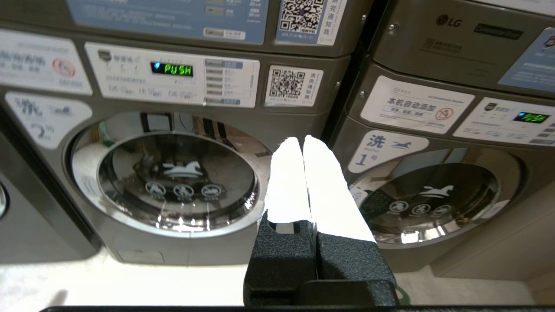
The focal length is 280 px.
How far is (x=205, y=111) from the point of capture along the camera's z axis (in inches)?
22.12

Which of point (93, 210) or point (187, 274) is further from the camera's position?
point (187, 274)

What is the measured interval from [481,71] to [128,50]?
602 millimetres

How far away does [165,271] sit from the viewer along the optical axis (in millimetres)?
1149

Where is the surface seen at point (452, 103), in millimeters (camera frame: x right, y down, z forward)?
(338, -104, 551)

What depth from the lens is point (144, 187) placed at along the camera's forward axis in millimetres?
764

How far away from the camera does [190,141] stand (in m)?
0.644

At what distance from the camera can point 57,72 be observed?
480mm

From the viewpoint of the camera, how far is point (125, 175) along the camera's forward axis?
72.3cm

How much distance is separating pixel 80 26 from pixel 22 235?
87.2 centimetres

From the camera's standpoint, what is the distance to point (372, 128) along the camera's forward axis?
0.613m

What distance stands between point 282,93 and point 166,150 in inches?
12.36

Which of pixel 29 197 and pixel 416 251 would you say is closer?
pixel 29 197

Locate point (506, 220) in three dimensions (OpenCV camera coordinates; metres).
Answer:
(0.790, 0.225, 0.976)

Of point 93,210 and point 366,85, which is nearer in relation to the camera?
point 366,85

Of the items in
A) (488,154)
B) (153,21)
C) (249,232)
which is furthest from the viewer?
(249,232)

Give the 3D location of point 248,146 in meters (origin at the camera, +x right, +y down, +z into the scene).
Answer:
(-0.072, -0.023, 0.661)

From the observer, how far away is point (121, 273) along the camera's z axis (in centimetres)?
111.8

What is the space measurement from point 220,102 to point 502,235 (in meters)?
1.098

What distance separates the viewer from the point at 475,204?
879mm

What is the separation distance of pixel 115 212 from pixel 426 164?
85.9cm

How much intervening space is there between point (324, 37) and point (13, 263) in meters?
1.376

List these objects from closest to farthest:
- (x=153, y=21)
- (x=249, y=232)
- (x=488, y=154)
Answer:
(x=153, y=21) → (x=488, y=154) → (x=249, y=232)
